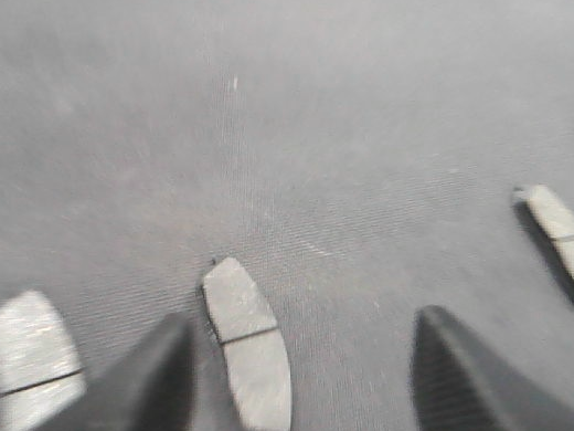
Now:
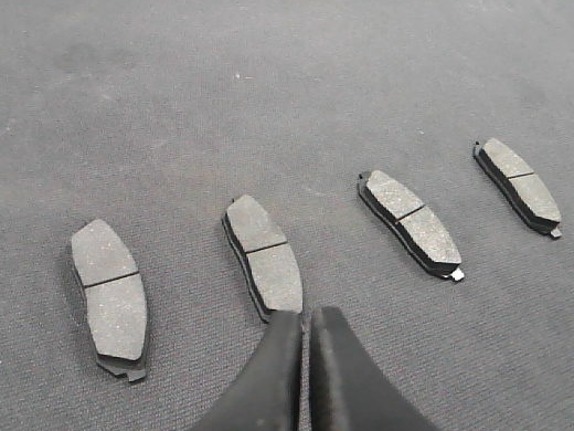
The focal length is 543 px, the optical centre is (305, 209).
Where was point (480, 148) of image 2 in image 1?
[523, 197]
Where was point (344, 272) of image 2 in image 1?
[348, 368]
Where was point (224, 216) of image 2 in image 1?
[200, 286]
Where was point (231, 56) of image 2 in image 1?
[229, 57]
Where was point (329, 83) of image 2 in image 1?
[346, 99]
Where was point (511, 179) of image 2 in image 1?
[559, 243]
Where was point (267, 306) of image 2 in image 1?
[246, 424]
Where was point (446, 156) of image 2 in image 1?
[481, 204]
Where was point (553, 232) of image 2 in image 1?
out of view
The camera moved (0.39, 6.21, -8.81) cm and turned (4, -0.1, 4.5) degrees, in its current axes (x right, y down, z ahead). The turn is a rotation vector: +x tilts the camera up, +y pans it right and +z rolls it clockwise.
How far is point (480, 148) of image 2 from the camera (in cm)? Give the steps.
Same point in image 1: (523, 197)
Lens distortion: small
Without the rotation = (523, 197) rotated by (-4, 0.1, -4.5) degrees = (524, 218)
Shift in y = 218 − 148 = 70 px
Pixels from centre = 218 − 209 = 9 px
Depth = (focal length × move down − pixels from centre × move ahead) / shift = (543 × 6.21 − 9 × (-8.81)) / 70 = (3372.03 − (-79.29)) / 70 = 3451.32 / 70 = 49.3 cm
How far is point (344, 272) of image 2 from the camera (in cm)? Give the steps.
Same point in image 1: (348, 368)
Lens distortion: small
Without the rotation = (348, 368) rotated by (-4, 0.1, -4.5) degrees = (364, 406)
Shift in y = 406 − 272 = 134 px
Pixels from centre = 406 − 209 = 197 px
Depth = (focal length × move down − pixels from centre × move ahead) / shift = (543 × 6.21 − 197 × (-8.81)) / 134 = (3372.03 − (-1735.57)) / 134 = 5107.6 / 134 = 38.1 cm
